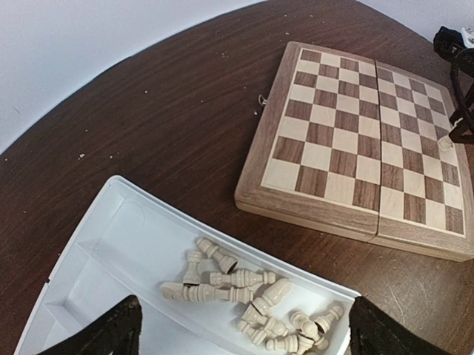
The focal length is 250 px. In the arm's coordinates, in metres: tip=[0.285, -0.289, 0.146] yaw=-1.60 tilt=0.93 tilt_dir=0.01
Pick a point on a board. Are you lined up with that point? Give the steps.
Board: at (346, 162)
Where the gripper would land, going straight down: (253, 312)
Error right in the image: about 0.099 m
Error up in the image: about 0.143 m
Image right, in the arm's axes = (cos(yaw), sin(yaw)) = (cos(-1.60), sin(-1.60)) = (-0.029, -1.000)
Image up, in the arm's axes = (-sin(yaw), cos(yaw)) = (1.000, -0.029)
Move = error right * image right + error up * image up = 0.099 * (-0.029, -1.000) + 0.143 * (1.000, -0.029) = (0.140, -0.103) m
Goal = tip + move = (0.285, -0.289) + (0.140, -0.103) = (0.425, -0.392) m
Length of the move = sqrt(0.140^2 + (-0.103)^2) = 0.174 m
Lined up (within 0.02 m)? 0.174 >= 0.02, so no
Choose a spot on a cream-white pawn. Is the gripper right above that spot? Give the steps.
Cream-white pawn: at (226, 262)
Where the gripper would land, going straight down: (253, 312)
Error right in the image: about -0.024 m
Error up in the image: about 0.045 m
Image right, in the arm's axes = (cos(yaw), sin(yaw)) = (cos(-1.60), sin(-1.60)) = (-0.029, -1.000)
Image up, in the arm's axes = (-sin(yaw), cos(yaw)) = (1.000, -0.029)
Move = error right * image right + error up * image up = -0.024 * (-0.029, -1.000) + 0.045 * (1.000, -0.029) = (0.046, 0.023) m
Goal = tip + move = (0.285, -0.289) + (0.046, 0.023) = (0.331, -0.266) m
Length of the move = sqrt(0.046^2 + 0.023^2) = 0.051 m
Lined up (within 0.02 m)? 0.051 >= 0.02, so no
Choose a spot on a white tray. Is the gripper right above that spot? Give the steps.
White tray: at (127, 247)
Where the gripper would land, going straight down: (253, 312)
Error right in the image: about -0.133 m
Error up in the image: about 0.058 m
Image right, in the arm's axes = (cos(yaw), sin(yaw)) = (cos(-1.60), sin(-1.60)) = (-0.029, -1.000)
Image up, in the arm's axes = (-sin(yaw), cos(yaw)) = (1.000, -0.029)
Move = error right * image right + error up * image up = -0.133 * (-0.029, -1.000) + 0.058 * (1.000, -0.029) = (0.062, 0.131) m
Goal = tip + move = (0.285, -0.289) + (0.062, 0.131) = (0.347, -0.158) m
Length of the move = sqrt(0.062^2 + 0.131^2) = 0.145 m
Lined up (within 0.02 m)? 0.145 >= 0.02, so no
